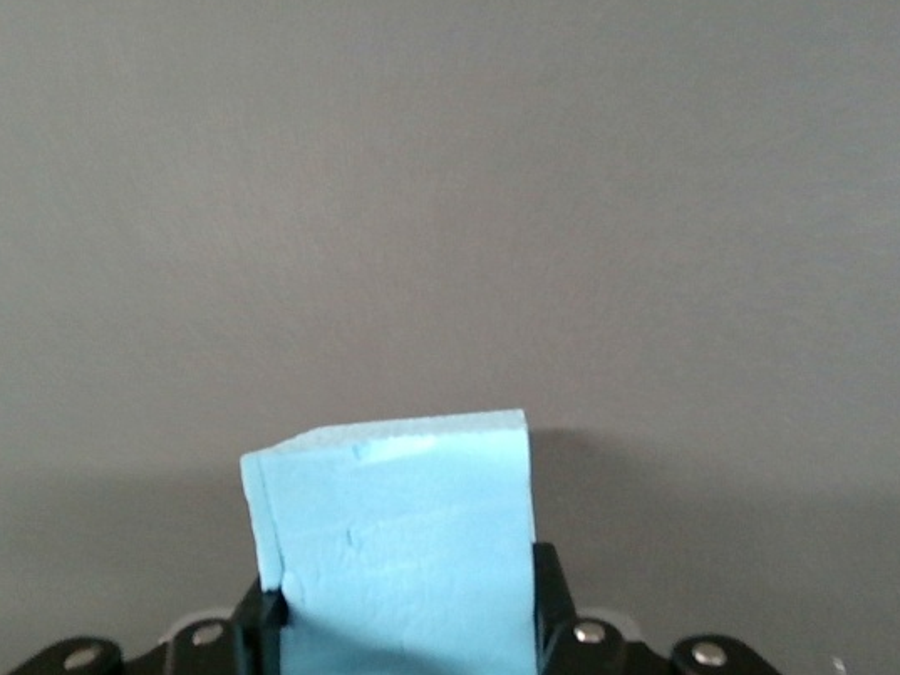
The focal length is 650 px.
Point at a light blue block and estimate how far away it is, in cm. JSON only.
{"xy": [394, 528], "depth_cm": 13.4}
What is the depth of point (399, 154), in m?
0.223
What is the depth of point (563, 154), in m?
0.215
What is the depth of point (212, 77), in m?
0.232
